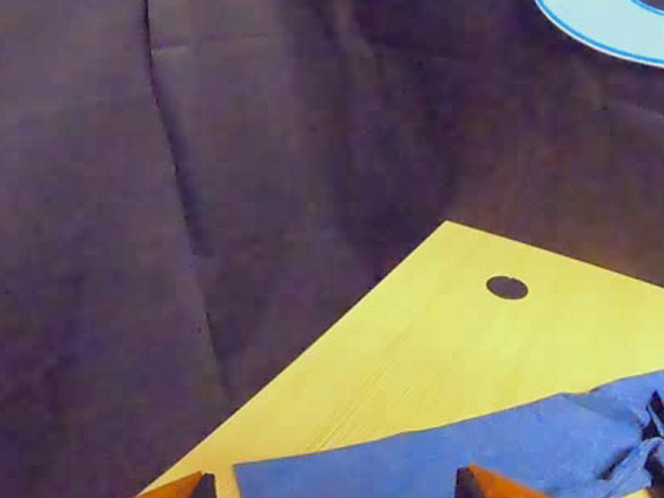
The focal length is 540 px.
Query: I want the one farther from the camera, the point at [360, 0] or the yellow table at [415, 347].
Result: the point at [360, 0]
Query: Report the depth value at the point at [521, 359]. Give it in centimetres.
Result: 48.2 cm
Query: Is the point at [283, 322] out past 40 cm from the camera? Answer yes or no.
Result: yes
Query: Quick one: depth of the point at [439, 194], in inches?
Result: 28.8 in
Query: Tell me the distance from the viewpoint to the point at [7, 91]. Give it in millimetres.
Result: 480 mm
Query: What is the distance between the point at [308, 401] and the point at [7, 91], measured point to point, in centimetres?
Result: 49.1 cm
